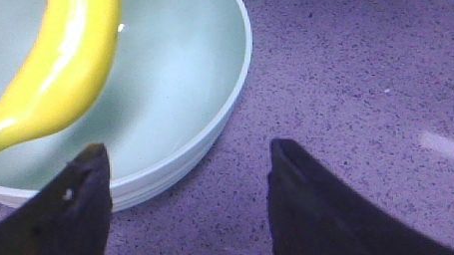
Operator: What's the camera's distance to the empty bowl seen at 166,70?
Robot: Depth: 0.360 metres.
Operator: Distance of the banana seen at 66,10 from the gripper fingertips?
Robot: roughly 0.100 metres
Operator: Sideways distance, fingertips to the empty bowl seen at 166,70?
Robot: It's 0.011 metres left.
